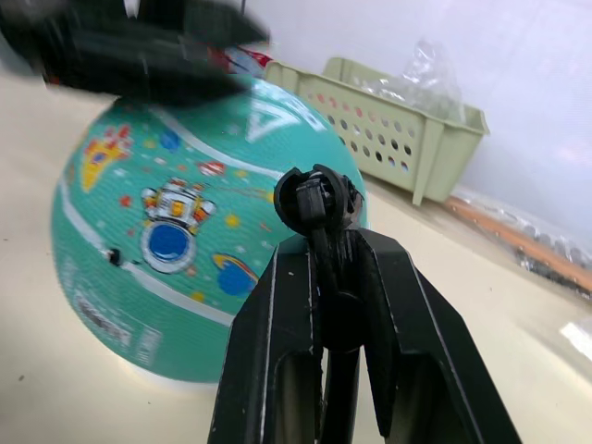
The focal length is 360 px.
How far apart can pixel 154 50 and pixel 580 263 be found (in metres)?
0.577

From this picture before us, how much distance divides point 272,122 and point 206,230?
62mm

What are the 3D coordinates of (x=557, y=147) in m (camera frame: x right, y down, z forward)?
(0.452, -0.121, 0.602)

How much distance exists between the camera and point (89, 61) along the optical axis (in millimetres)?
127

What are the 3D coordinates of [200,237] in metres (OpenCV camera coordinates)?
(-0.036, 0.007, 0.136)

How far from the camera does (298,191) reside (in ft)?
0.276

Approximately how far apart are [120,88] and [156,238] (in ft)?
0.196

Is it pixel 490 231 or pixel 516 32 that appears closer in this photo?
pixel 490 231

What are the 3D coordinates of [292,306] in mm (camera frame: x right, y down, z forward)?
(0, 16, 65)

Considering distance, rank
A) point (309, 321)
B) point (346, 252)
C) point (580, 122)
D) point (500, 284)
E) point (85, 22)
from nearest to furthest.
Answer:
point (309, 321)
point (346, 252)
point (85, 22)
point (500, 284)
point (580, 122)

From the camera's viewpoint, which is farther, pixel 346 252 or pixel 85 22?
pixel 85 22

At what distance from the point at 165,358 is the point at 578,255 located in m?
0.564

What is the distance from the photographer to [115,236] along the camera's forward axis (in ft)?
0.452

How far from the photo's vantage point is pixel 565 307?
1.293ft

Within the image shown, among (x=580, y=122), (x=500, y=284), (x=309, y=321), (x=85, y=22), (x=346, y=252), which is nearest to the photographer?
(x=309, y=321)

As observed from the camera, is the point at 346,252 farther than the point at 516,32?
No

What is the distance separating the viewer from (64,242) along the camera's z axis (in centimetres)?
14.7

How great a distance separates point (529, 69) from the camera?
0.599 metres

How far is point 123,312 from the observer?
0.141 meters

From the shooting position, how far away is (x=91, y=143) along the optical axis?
0.500 feet

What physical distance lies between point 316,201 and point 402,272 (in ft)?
0.081

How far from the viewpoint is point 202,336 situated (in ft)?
0.469

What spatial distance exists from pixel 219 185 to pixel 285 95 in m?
0.068
